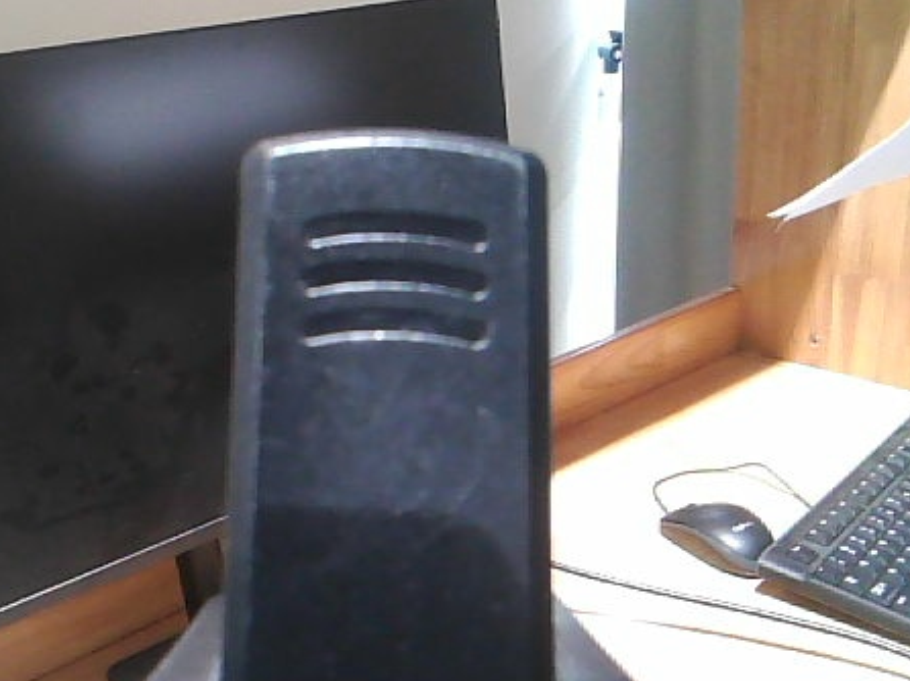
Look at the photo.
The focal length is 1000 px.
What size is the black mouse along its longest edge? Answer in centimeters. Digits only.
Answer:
8.6
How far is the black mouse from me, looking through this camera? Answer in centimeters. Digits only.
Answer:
84.1
